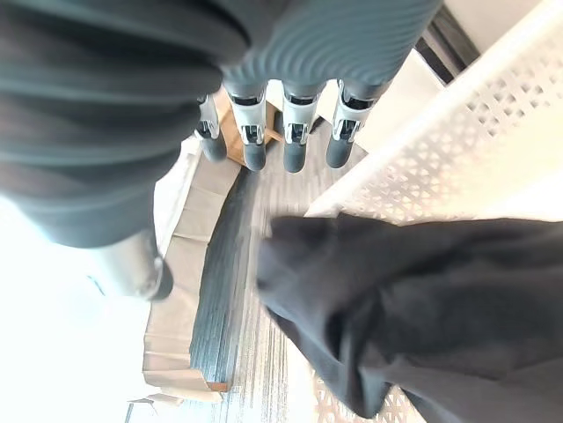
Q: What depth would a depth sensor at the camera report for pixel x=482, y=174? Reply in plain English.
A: Somewhere near 24 centimeters.
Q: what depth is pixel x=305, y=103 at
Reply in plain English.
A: Depth: 15 centimeters.
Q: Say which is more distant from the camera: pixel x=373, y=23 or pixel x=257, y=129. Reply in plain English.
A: The more distant is pixel x=257, y=129.
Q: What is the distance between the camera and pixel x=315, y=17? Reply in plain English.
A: Approximately 7 centimeters.
